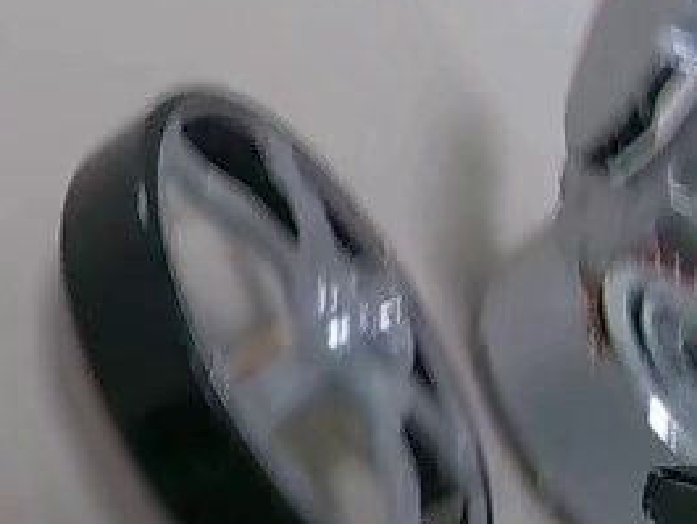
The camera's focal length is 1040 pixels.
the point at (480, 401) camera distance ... 21.2cm.
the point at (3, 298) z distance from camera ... 14.2cm.
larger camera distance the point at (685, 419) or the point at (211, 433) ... The point at (685, 419).
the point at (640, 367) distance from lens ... 19.9cm.
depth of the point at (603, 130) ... 18.6cm.
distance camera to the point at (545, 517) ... 20.1cm.
